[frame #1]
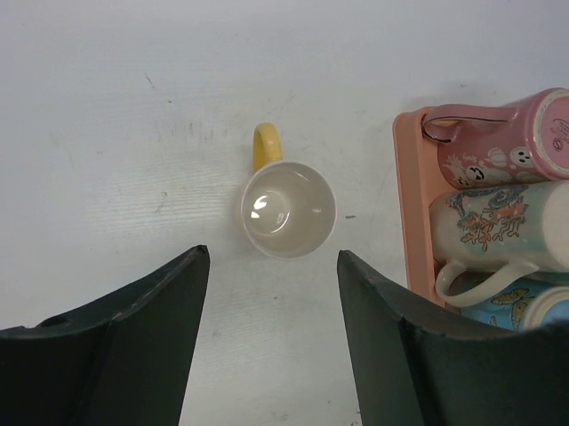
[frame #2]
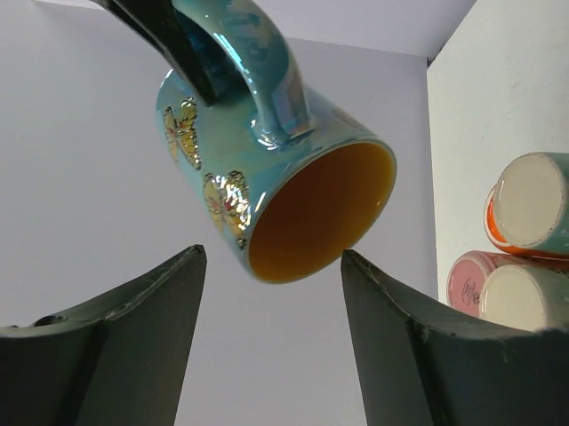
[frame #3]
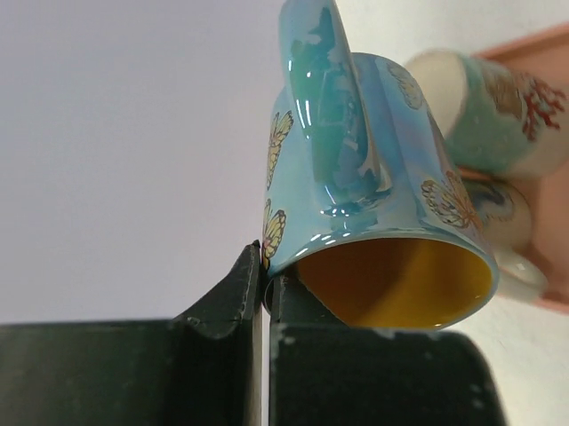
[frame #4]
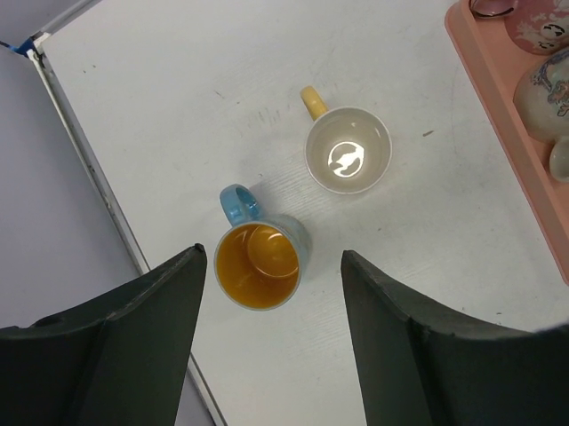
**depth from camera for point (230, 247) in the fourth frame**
35.8 cm

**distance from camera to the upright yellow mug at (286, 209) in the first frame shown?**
38.1 cm

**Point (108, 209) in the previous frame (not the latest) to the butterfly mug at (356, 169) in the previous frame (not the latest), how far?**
52.4 cm

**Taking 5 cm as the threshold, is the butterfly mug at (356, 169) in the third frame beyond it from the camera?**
Yes

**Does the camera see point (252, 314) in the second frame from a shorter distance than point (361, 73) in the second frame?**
Yes

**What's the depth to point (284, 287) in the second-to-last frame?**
9.8 cm

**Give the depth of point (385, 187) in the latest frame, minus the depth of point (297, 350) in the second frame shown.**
-21.3 cm

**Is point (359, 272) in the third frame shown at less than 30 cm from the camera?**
Yes

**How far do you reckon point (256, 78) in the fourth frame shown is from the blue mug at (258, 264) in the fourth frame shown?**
23.1 cm

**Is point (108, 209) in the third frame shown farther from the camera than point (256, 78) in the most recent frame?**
Yes

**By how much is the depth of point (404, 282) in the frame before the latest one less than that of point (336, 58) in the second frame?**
65.3 cm

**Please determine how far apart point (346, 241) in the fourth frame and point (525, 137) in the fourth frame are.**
21.6 cm

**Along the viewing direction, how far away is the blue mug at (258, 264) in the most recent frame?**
43.8 cm

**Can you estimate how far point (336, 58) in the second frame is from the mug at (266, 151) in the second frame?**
77.7 cm

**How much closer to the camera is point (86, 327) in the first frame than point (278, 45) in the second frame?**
4.9 cm

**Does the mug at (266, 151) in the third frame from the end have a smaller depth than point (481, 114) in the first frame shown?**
Yes

